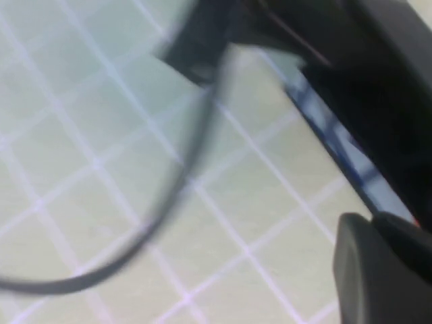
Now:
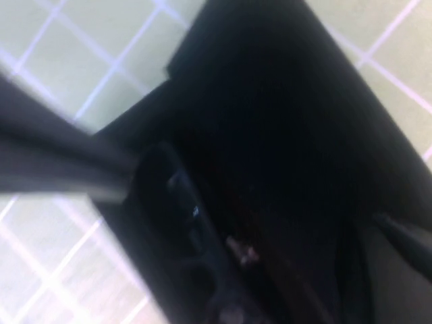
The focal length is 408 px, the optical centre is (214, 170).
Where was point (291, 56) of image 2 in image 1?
out of view
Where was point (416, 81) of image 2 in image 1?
out of view
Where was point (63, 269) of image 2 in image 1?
[216, 177]
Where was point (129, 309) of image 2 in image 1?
[281, 222]
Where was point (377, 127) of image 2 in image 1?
out of view
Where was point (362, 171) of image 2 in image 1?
out of view
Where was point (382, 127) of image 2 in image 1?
out of view
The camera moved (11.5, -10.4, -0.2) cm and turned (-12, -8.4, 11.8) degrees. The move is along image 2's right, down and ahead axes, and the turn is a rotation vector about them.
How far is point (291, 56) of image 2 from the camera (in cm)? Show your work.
Match in image 1: out of view, so can't triangulate
Depth ~ 19.4 cm
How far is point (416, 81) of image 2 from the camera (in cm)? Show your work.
Match in image 1: out of view, so can't triangulate
Depth ~ 18.3 cm
